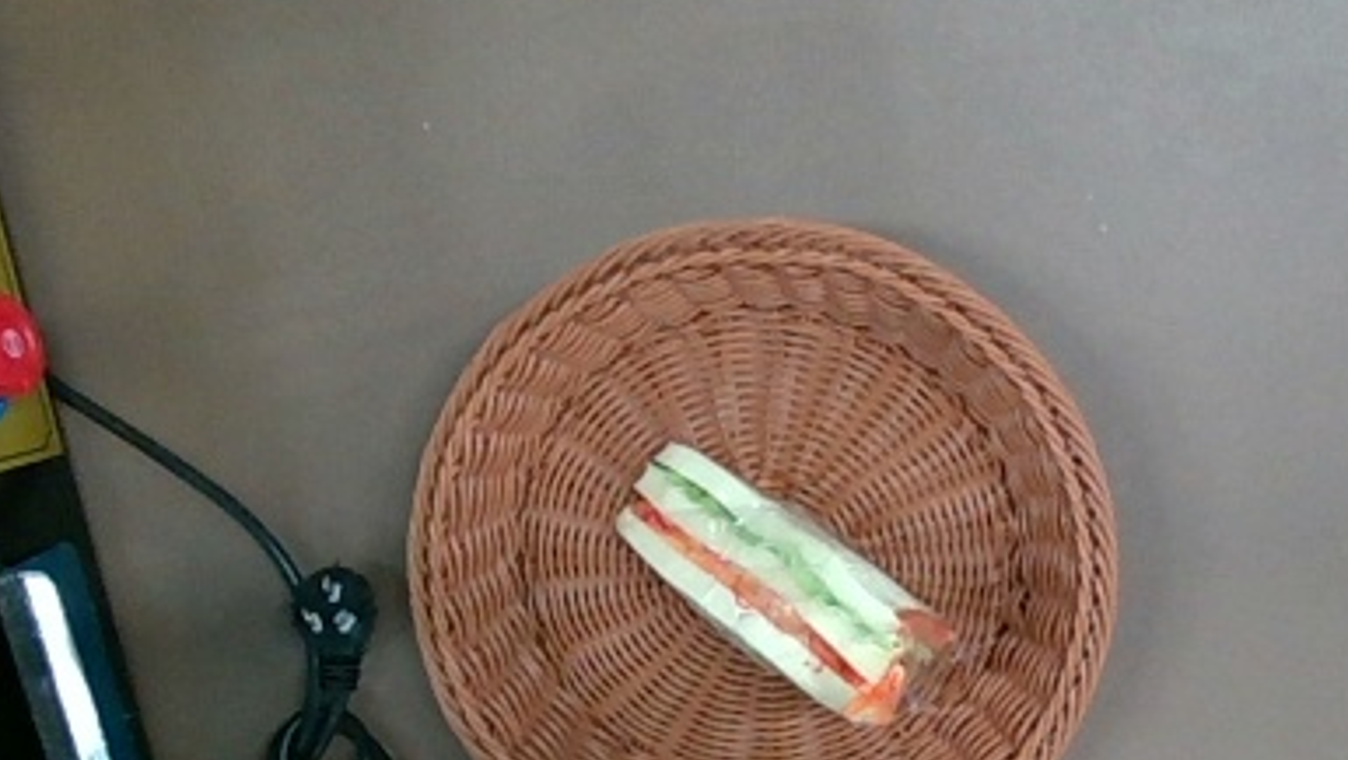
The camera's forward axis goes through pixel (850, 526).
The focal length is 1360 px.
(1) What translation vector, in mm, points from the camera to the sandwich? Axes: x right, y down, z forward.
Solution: -26, 23, 518
